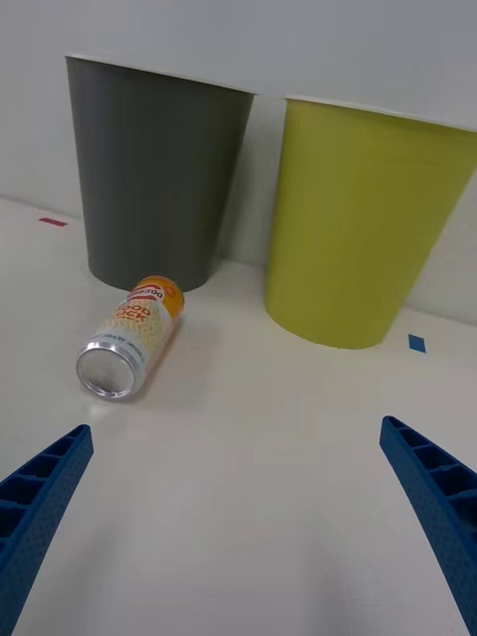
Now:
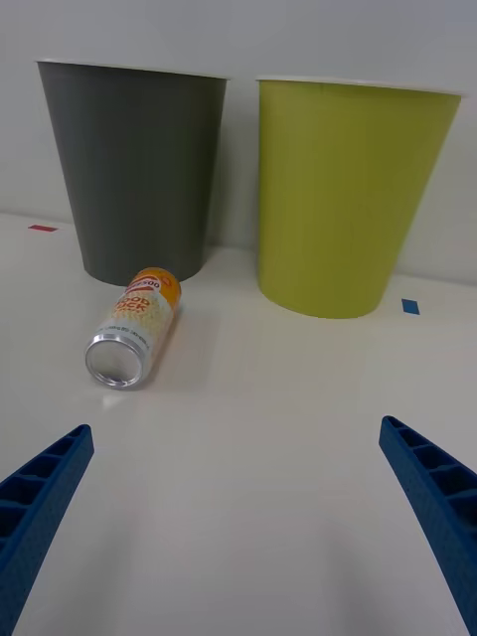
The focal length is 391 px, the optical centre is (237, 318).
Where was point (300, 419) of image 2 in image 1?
[294, 453]
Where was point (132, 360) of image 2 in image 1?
[125, 372]
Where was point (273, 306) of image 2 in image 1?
[277, 328]
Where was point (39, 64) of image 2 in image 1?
[67, 59]
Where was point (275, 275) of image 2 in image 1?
[282, 297]
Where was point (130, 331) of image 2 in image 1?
[126, 341]
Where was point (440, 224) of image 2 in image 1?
[455, 262]
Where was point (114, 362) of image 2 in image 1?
[106, 371]
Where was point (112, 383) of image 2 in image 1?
[102, 393]
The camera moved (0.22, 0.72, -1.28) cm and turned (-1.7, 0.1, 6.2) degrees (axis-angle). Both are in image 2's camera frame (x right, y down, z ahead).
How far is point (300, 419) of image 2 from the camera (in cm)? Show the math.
Same point in image 1: (294, 453)
Lens distortion: small
Without the rotation = (294, 453) rotated by (1.7, -0.1, -6.2) degrees = (306, 433)
Parallax in y = 433 - 419 = 14 px
Pixels from centre = 433 - 318 = 115 px
Depth = (focal length * move down - pixels from centre * move ahead) / parallax = (391 * 0.72 - 115 * (-1.28)) / 14 = (281.52 - (-147.2)) / 14 = 428.72 / 14 = 30.6 cm
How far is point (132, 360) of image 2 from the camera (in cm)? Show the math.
Same point in image 1: (125, 372)
Lens distortion: small
Without the rotation = (125, 372) rotated by (1.7, -0.1, -6.2) degrees = (131, 372)
Parallax in y = 372 - 360 = 12 px
Pixels from centre = 372 - 318 = 54 px
Depth = (focal length * move down - pixels from centre * move ahead) / parallax = (391 * 0.72 - 54 * (-1.28)) / 12 = (281.52 - (-69.12)) / 12 = 350.64 / 12 = 29.2 cm
